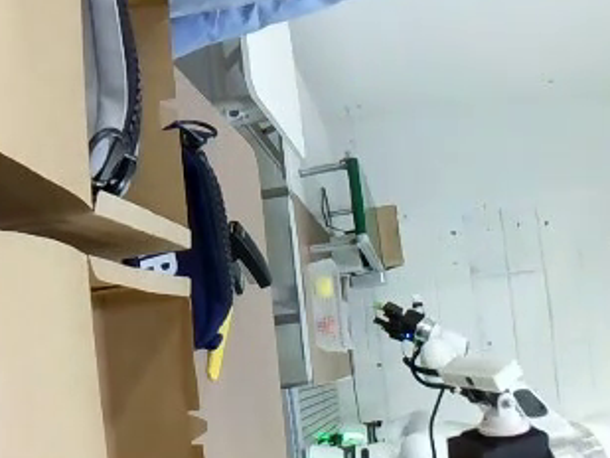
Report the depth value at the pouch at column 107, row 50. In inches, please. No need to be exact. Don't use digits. eighteen inches
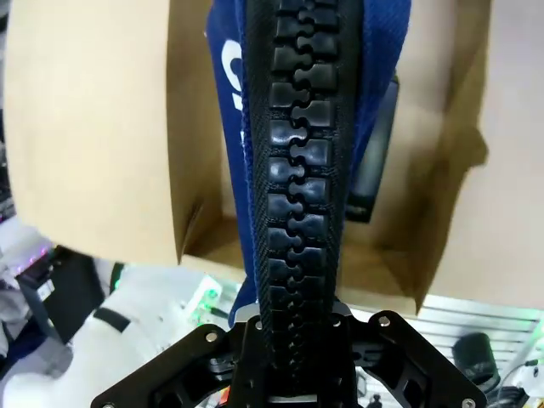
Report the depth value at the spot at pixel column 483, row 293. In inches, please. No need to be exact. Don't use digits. ten inches
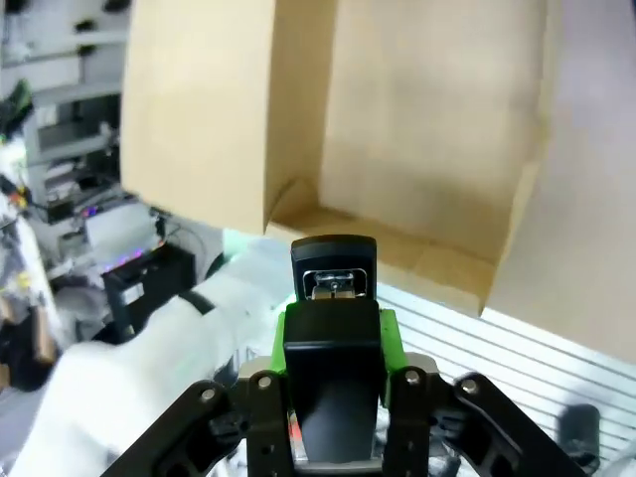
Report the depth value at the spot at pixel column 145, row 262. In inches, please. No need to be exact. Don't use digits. eighty-three inches
